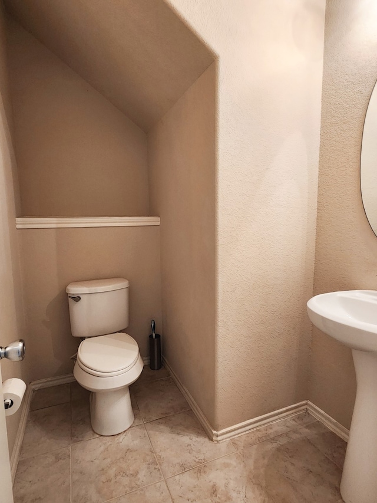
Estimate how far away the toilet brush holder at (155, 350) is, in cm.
218.9
